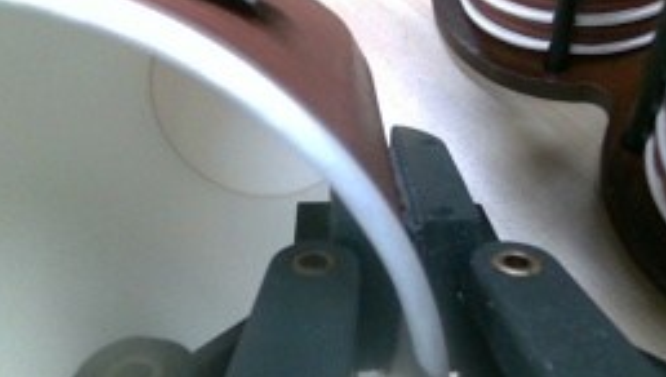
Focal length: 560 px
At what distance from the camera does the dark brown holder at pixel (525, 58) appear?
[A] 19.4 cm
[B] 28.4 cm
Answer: [A]
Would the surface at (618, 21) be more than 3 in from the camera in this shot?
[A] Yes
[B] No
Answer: [A]
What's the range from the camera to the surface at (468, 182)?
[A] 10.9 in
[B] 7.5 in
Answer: [B]
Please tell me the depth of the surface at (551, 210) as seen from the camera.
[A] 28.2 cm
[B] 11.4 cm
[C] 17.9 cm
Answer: [C]
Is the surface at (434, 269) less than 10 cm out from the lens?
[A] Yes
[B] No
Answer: [A]
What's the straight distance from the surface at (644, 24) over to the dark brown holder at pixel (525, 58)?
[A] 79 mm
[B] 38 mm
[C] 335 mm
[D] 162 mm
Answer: [B]
